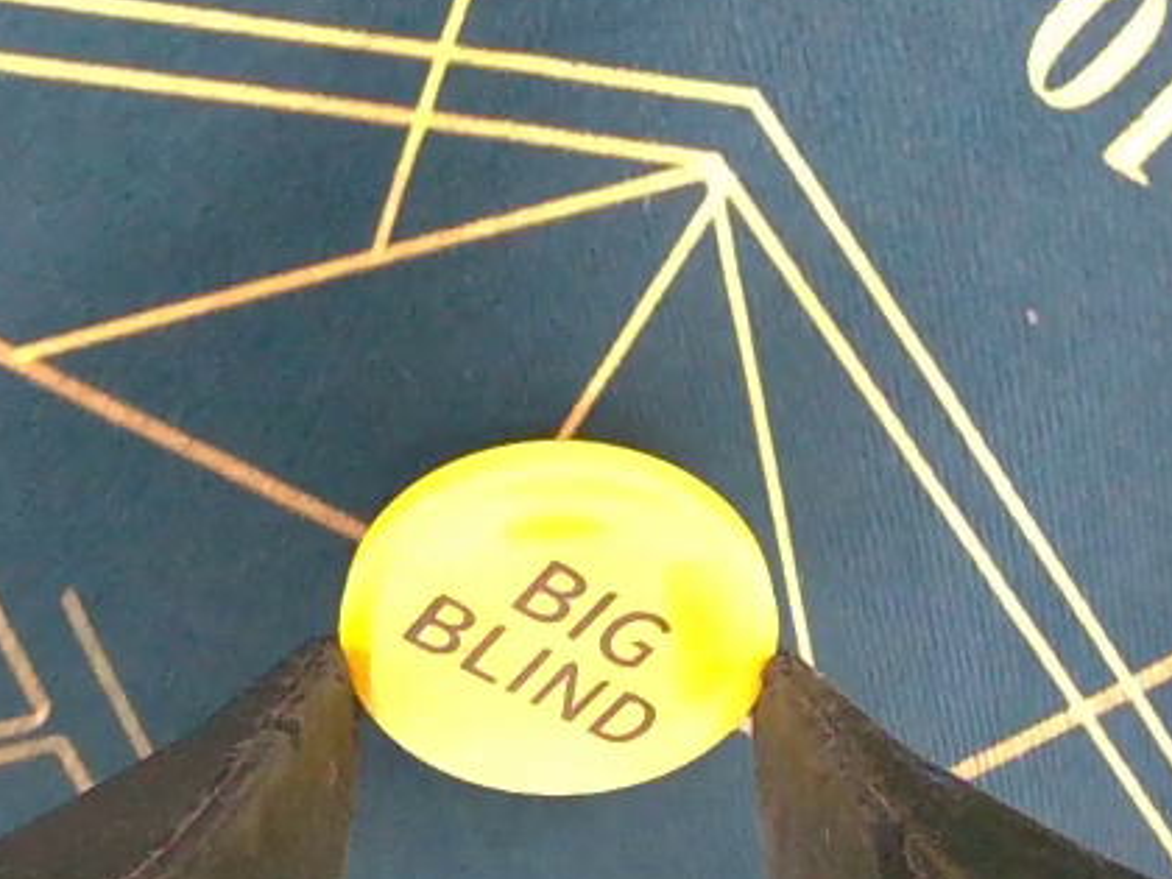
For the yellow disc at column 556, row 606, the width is 0.049 metres.
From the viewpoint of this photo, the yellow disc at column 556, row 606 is 0.134 metres away.
